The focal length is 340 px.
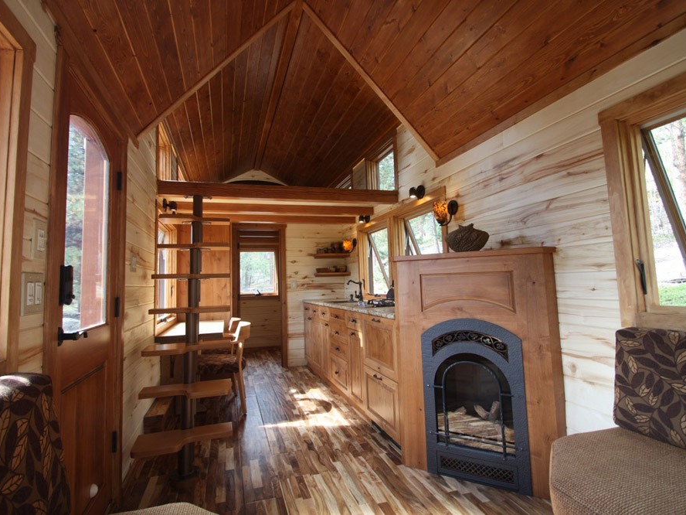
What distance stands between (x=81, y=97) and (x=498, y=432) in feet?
9.25

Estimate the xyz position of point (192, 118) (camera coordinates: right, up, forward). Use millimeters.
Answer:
(-1677, 1539, 3720)

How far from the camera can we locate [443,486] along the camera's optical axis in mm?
2101

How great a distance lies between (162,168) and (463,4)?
3257mm

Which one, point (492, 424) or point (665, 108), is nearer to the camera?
point (665, 108)

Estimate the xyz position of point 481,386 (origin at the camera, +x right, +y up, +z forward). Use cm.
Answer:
(87, -82, 221)

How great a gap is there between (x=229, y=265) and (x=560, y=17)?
4.55 metres

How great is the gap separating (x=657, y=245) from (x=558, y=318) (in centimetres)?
59

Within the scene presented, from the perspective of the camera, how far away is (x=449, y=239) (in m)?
2.39

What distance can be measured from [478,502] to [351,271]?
3583 millimetres

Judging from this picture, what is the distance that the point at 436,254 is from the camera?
7.35 feet

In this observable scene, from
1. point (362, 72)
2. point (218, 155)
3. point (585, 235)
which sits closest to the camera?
point (585, 235)

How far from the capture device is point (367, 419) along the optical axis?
10.2ft

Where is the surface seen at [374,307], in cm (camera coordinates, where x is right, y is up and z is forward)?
(28, -46, 319)

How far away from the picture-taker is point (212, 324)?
4691mm

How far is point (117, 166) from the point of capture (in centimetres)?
193

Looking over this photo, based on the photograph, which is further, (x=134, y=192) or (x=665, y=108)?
(x=134, y=192)

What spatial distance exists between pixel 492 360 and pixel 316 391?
2.44m

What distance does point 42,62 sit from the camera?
1.12 meters

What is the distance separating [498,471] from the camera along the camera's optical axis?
207cm

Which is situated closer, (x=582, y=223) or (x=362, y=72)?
(x=582, y=223)

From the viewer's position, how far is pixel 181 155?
4.43 m

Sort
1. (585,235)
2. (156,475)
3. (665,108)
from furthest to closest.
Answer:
(156,475) > (585,235) > (665,108)
